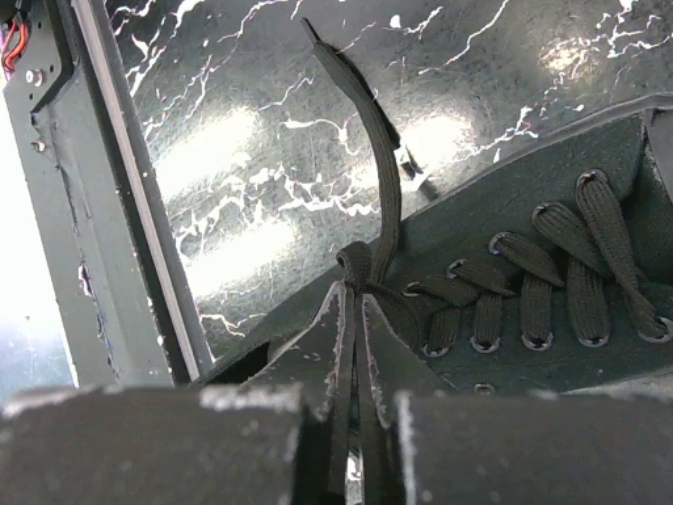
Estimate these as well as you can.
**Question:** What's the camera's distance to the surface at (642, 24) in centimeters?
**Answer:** 17.3

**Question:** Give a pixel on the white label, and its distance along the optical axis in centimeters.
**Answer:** white label not found

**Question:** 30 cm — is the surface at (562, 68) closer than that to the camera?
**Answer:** yes

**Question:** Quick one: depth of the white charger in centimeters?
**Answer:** white charger not visible

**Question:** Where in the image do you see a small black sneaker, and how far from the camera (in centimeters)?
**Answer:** (566, 272), 15.1 cm

